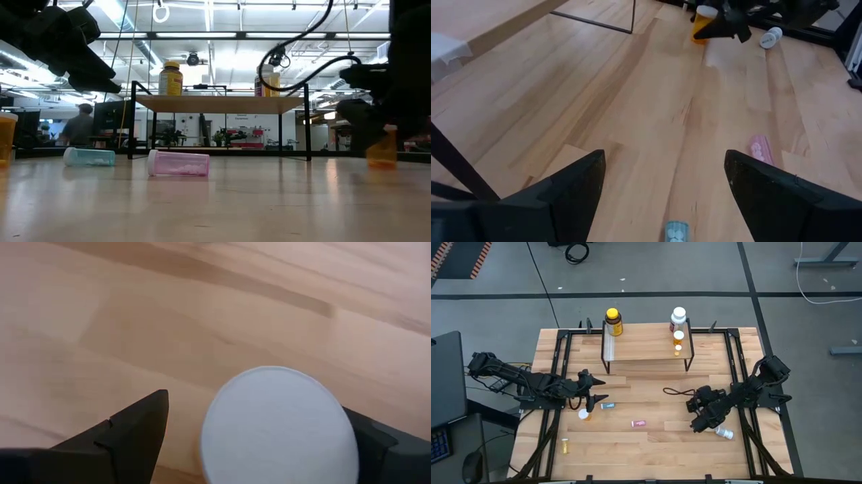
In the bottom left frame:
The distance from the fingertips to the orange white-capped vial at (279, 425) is 4 centimeters.
